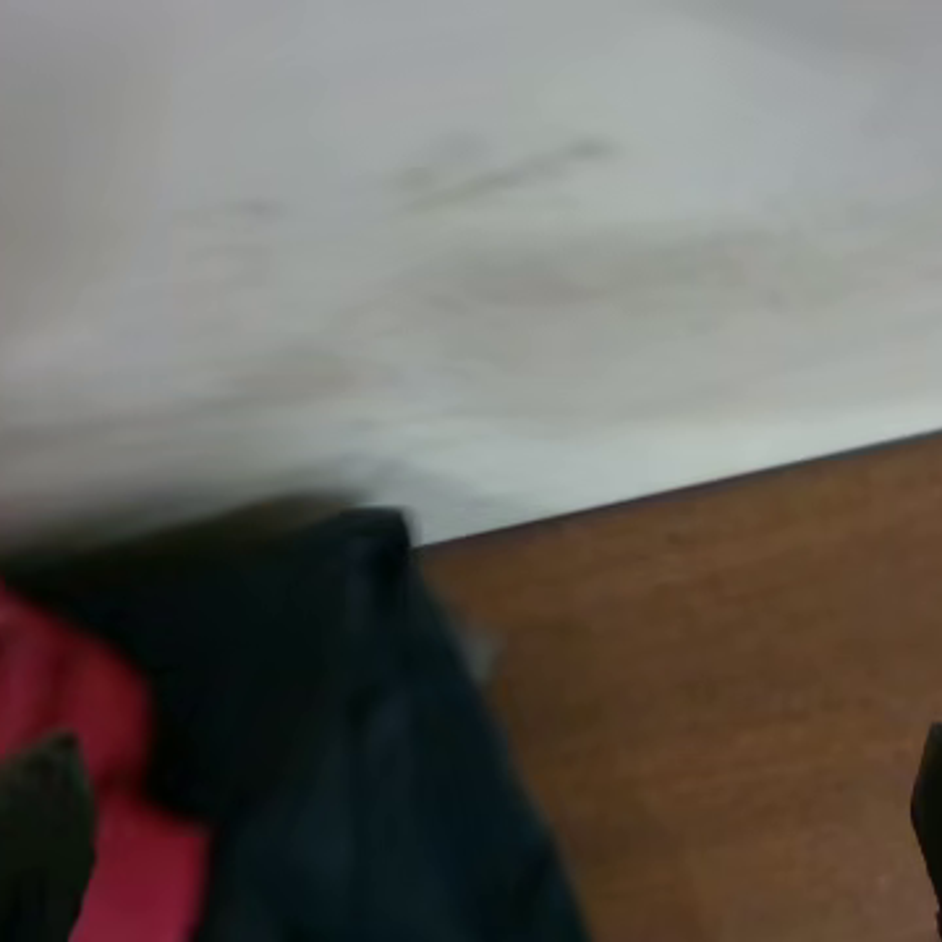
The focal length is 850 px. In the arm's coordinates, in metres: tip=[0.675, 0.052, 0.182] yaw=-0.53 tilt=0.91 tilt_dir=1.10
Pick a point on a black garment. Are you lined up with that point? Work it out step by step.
Black garment: at (331, 749)
Spot straight below the gripper: (545, 837)
Offset right in the image ≈ -0.046 m
Offset up in the image ≈ 0.016 m
Image right, in the arm's axes = (cos(yaw), sin(yaw)) = (cos(-0.53), sin(-0.53)) = (0.863, -0.506)
Image up, in the arm's axes = (-sin(yaw), cos(yaw)) = (0.506, 0.863)
Move = offset right · image right + offset up · image up = -0.046 · (0.863, -0.506) + 0.016 · (0.506, 0.863) = (-0.032, 0.037) m
Target = tip + move = (0.675, 0.052) + (-0.032, 0.037) = (0.643, 0.089) m
Distance to move = √((-0.032)² + 0.037²) = 0.049 m
Lined up (within 0.02 m)? 0.049 ≥ 0.02, so no
